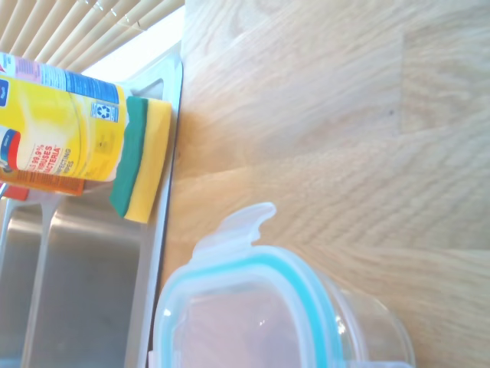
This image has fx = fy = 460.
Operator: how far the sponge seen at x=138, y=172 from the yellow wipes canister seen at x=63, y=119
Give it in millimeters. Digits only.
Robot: 112
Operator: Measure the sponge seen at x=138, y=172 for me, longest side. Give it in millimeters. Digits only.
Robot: 106
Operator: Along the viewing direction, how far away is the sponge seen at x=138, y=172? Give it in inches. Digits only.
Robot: 16
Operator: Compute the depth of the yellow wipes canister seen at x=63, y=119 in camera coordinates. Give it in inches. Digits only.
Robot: 18
